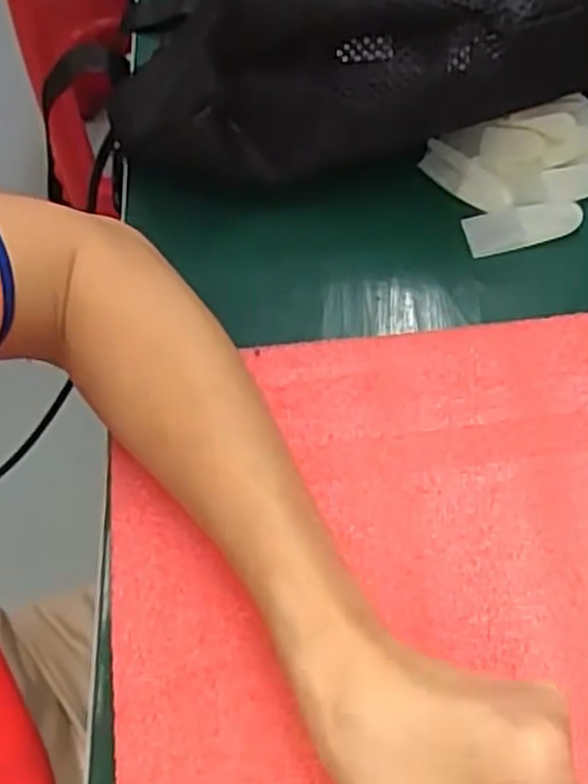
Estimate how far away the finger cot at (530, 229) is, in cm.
40.4
